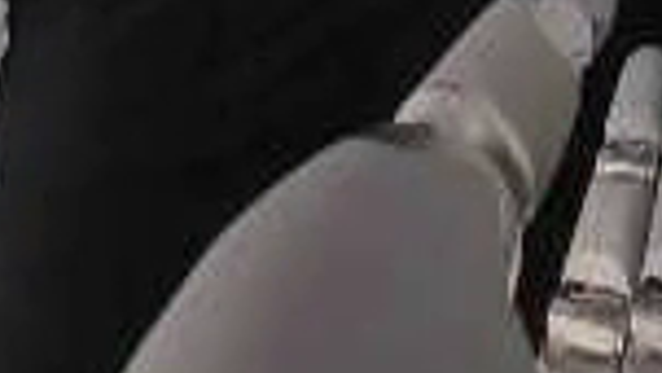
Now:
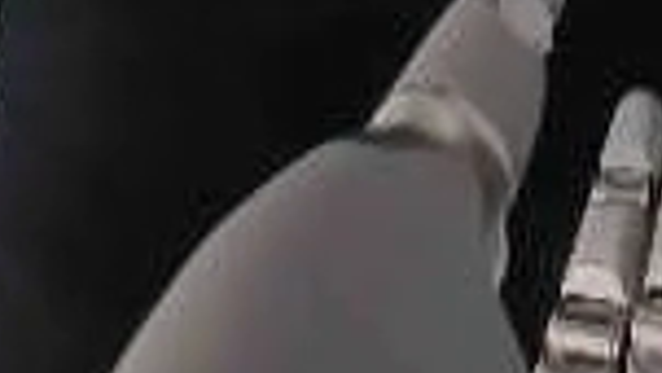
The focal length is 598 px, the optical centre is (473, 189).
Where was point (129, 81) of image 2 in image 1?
[92, 325]
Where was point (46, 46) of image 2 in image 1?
[13, 267]
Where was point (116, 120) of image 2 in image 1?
[80, 363]
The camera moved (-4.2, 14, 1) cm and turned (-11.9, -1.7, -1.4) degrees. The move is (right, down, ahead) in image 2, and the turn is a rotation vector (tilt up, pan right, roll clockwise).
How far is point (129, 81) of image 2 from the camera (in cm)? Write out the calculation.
In image 1: (92, 325)
Lens distortion: too large to triangulate
Estimated depth ≈ 99.7 cm
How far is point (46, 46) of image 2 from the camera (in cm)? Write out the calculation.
In image 1: (13, 267)
Lens distortion: too large to triangulate
Estimated depth ≈ 113.6 cm
